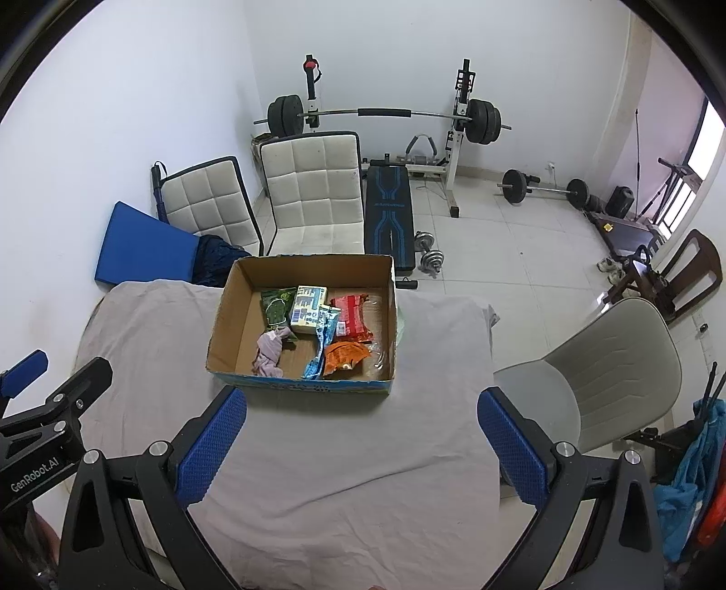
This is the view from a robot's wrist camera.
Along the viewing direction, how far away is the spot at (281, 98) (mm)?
1391 mm
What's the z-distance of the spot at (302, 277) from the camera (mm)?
619 mm
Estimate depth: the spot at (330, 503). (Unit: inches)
16.3 in
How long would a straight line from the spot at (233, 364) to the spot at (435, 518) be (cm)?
50.6 cm
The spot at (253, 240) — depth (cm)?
118.6 cm
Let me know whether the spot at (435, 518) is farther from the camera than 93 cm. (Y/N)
N
